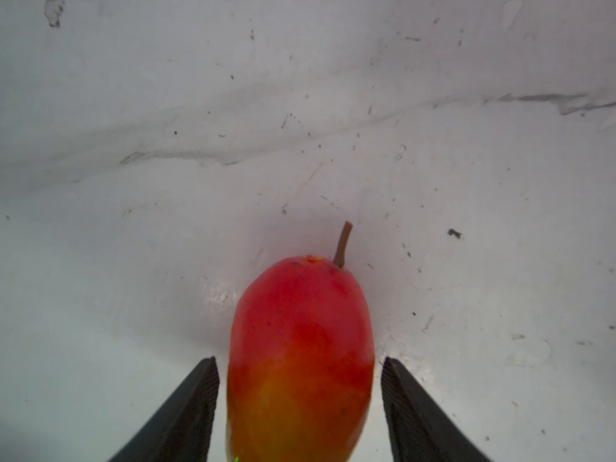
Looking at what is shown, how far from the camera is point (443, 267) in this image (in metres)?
0.110

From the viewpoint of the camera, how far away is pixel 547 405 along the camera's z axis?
11.7cm

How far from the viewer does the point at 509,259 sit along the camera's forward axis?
0.109 m

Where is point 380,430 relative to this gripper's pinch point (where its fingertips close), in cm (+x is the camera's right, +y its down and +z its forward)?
(3.6, 3.6, 2.6)

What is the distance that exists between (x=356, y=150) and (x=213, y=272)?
3.02 inches

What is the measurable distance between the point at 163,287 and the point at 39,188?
65 millimetres

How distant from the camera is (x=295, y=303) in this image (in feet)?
0.253

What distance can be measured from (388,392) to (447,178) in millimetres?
78

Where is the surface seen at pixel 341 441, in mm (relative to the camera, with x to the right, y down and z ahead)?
(10, 57, 76)

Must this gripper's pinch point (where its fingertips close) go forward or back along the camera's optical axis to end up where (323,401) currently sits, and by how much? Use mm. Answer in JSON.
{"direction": "back", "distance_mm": 22}

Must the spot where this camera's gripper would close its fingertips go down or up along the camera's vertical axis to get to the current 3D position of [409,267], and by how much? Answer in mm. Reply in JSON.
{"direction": "up", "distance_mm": 35}

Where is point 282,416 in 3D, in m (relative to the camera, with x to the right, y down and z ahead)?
(-0.007, 0.047, 0.071)

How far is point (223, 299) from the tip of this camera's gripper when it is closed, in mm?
45

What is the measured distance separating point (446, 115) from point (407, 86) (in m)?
0.019

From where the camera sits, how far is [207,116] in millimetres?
103

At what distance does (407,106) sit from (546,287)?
0.091 m

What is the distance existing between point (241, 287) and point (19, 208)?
3.96 inches

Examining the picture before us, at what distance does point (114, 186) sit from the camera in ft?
0.351

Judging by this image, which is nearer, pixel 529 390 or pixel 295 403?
pixel 295 403

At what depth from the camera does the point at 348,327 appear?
0.079 meters

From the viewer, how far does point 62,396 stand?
0.392 feet

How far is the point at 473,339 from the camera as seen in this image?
0.114m

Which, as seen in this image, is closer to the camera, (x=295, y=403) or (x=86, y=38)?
(x=295, y=403)

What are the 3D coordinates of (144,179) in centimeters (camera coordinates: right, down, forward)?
(-6.8, -2.0, 10.7)

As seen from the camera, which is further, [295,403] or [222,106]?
[222,106]
